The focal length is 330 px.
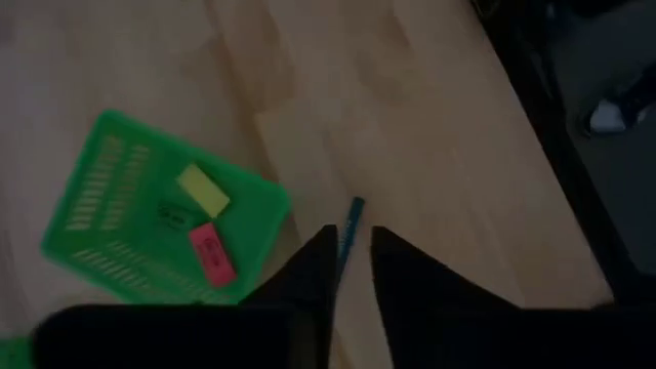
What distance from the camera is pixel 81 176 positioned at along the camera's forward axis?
0.238 m

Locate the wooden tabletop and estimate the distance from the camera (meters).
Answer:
(431,134), 0.266 meters

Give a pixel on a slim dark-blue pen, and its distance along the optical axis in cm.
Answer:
(351, 228), 26.7 cm

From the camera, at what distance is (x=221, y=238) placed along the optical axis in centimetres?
27.8

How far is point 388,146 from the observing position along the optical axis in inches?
10.60

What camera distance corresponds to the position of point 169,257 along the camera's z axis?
0.922 ft

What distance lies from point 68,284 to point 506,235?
37.6cm

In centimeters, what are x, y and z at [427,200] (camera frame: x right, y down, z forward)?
(7.7, 1.0, 26.3)

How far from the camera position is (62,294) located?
0.962 ft

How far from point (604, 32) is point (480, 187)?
15.3 cm

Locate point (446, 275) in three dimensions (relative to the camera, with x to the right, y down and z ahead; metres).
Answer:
(0.025, 0.019, 0.072)

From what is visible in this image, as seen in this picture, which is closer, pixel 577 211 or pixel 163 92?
pixel 577 211

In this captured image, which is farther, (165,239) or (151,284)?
(165,239)

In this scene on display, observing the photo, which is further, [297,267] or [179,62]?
[179,62]

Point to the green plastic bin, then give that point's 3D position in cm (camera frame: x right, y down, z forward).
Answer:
[104, 190], at (-17.8, 0.2, 25.9)

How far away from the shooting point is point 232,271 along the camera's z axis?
0.270 m

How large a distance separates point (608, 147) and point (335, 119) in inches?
8.28

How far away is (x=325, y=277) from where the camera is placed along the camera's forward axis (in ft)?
0.228

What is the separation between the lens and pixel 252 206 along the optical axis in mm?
276

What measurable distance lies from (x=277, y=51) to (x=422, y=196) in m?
0.173
